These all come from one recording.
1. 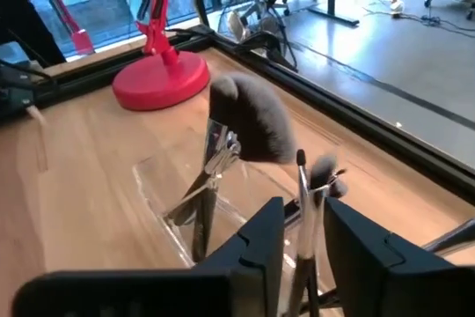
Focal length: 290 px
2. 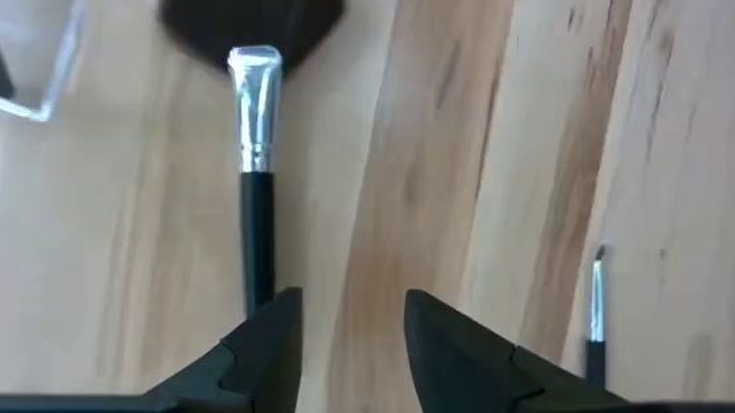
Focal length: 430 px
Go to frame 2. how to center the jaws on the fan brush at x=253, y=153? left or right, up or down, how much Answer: Adjust 0.035 meters to the left and 0.030 meters up.
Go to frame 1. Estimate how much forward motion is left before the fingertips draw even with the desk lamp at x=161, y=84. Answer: 0.326 meters or so.
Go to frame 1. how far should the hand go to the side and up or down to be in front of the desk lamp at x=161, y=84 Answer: Slide 0.182 meters to the left and 0.013 meters up.
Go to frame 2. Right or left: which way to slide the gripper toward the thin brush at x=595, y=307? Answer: Going by the photo, right.
